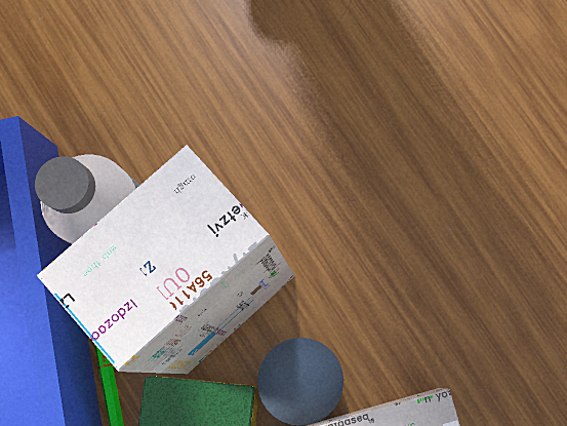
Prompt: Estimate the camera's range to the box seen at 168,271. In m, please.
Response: 0.446 meters

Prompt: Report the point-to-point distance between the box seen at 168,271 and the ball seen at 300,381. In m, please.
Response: 0.146 meters

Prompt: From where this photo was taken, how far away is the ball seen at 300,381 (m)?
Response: 0.549 meters

